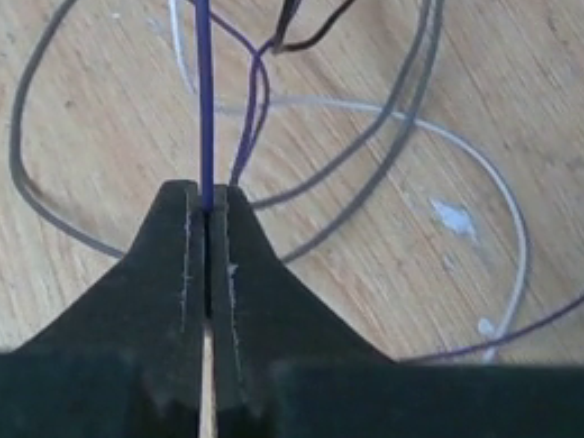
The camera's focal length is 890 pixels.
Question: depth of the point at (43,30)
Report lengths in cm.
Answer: 32.5

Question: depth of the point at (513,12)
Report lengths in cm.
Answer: 30.9

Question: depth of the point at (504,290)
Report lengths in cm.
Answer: 28.5

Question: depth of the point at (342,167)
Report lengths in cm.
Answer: 30.0

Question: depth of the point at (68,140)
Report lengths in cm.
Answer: 31.2

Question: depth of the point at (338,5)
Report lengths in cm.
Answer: 31.6

